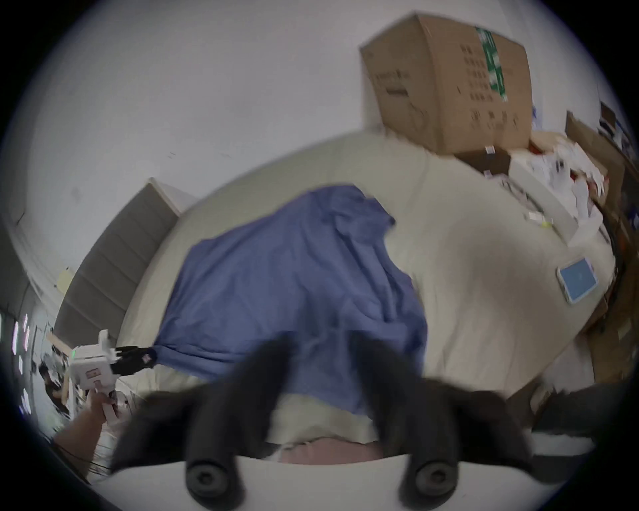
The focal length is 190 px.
How far is point 314,283 beyond point 334,344 as seen from the camera (inches)?
Answer: About 3.4 inches further away.
From where the camera stands, is point 330,159 or point 288,421 closer?
Answer: The closer one is point 288,421.
I want to know how far point 375,152 is from the camera. [inches]
Answer: Depth: 24.2 inches.
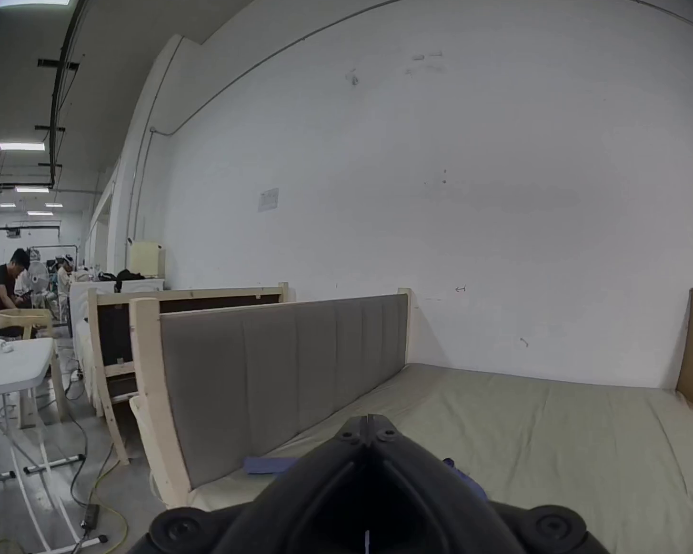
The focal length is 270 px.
From where the camera stands, is point 197,493 or point 525,285 closer?
Answer: The closer one is point 197,493.
I want to know how far point 369,102 is from the camera. [inches]
Answer: Depth: 60.6 inches.
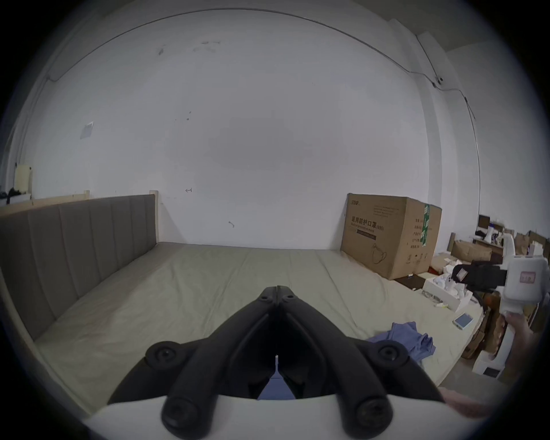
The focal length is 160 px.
From where the camera stands, is point 334,223 or point 295,125 closer?
Answer: The closer one is point 295,125.
I want to know how far point 277,172 is from the camera. [inches]
Answer: Depth: 45.5 inches.
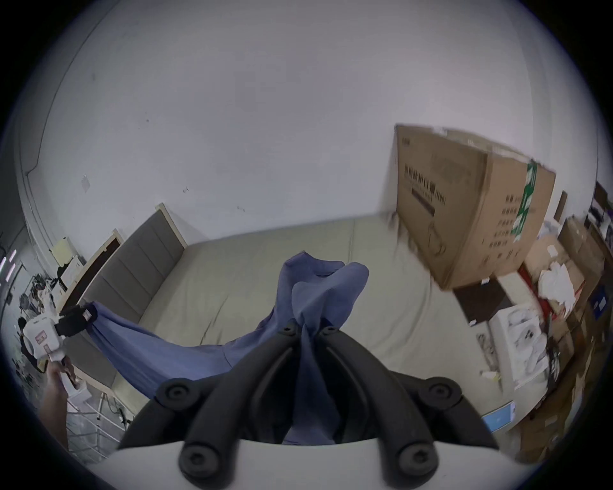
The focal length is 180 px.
From where the camera stands, is point 308,178 or point 391,299 closer?
Answer: The closer one is point 391,299.
I want to know how far point 258,154 is from the camera. [inches]
Answer: Depth: 33.2 inches.
